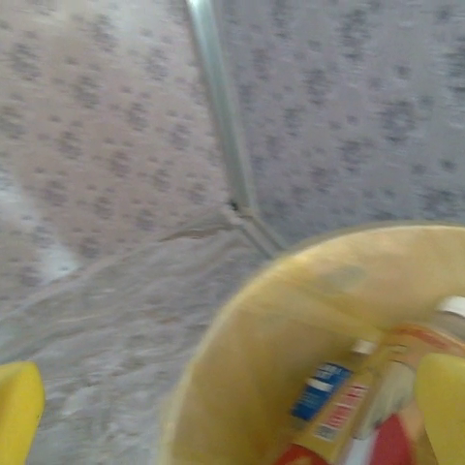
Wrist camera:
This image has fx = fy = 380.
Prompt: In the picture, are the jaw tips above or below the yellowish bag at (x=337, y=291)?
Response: In the picture, the jaw tips are below the yellowish bag at (x=337, y=291).

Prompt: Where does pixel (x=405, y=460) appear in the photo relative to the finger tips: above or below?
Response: In the photo, pixel (x=405, y=460) is below the finger tips.

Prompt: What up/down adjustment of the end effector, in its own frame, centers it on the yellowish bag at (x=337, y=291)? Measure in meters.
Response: The up/down offset of the yellowish bag at (x=337, y=291) from the tool axis, in the end effector's frame, is 0.075 m down.

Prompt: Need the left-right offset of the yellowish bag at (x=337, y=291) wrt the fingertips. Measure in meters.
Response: Roughly 0.077 m right for the yellowish bag at (x=337, y=291).

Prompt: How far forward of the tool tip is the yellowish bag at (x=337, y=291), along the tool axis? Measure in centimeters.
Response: Something like 14.8 cm.

